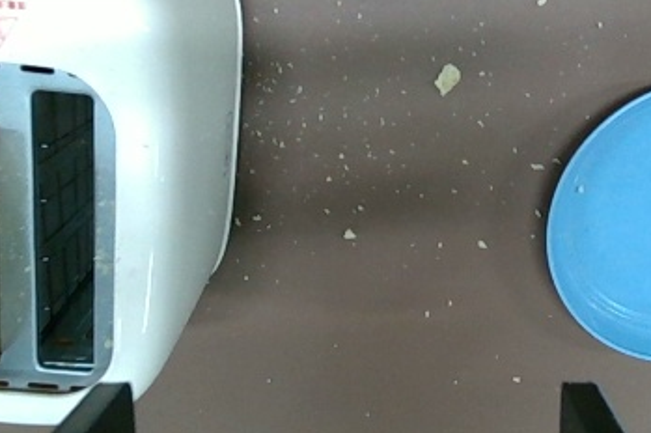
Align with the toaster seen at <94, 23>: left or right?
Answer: left
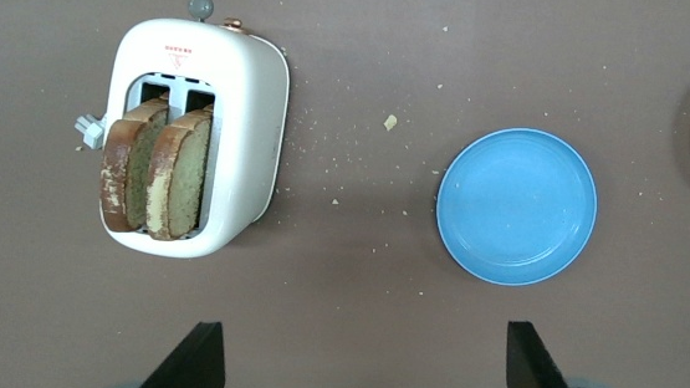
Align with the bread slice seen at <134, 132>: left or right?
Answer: left
